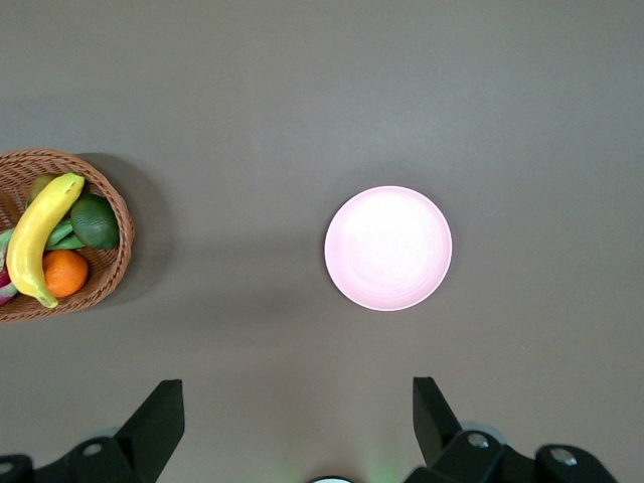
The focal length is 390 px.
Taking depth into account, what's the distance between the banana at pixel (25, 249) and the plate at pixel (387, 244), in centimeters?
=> About 52.4 centimeters.
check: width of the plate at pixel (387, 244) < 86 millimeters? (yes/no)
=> No.
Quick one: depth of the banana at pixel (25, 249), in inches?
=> About 21.1 inches.
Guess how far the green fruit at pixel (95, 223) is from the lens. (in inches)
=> About 21.9 inches.
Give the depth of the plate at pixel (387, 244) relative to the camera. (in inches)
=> About 24.6 inches.
